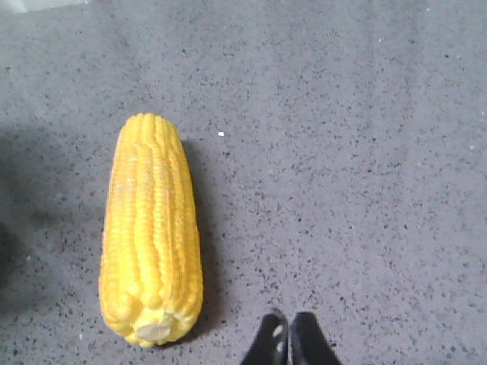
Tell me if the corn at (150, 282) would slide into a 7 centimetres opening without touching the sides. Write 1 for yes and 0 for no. 1
